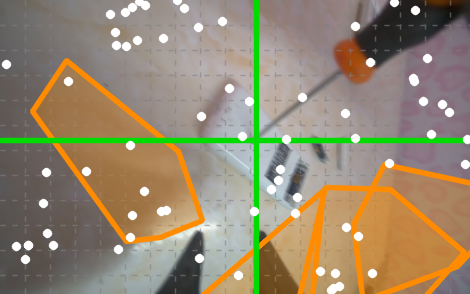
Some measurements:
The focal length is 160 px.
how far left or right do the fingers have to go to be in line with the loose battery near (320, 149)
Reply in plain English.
Centering the tool tip on the loose battery near (320, 149) calls for a sideways translation of 12.6 cm right.
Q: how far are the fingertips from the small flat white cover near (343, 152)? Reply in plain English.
The small flat white cover near (343, 152) sits 26.8 cm from the gripper's fingertips.
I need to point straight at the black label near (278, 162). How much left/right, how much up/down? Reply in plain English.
The planar move that aligns the end effector with the black label near (278, 162) is 4.8 cm right and 0.8 cm up.
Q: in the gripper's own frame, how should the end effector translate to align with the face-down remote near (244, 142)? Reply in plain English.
The horizontal and vertical correction to target the face-down remote near (244, 142) is 1.4 cm right and 3.3 cm up.
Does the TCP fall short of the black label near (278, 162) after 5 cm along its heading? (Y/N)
Y.
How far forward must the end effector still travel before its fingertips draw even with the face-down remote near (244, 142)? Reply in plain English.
The remaining forward travel before the fingers are even with the face-down remote near (244, 142) is 5.5 cm.
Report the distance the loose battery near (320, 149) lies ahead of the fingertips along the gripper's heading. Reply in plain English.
Measured along the approach axis, the fingertips are short of the loose battery near (320, 149) by 13.4 cm.
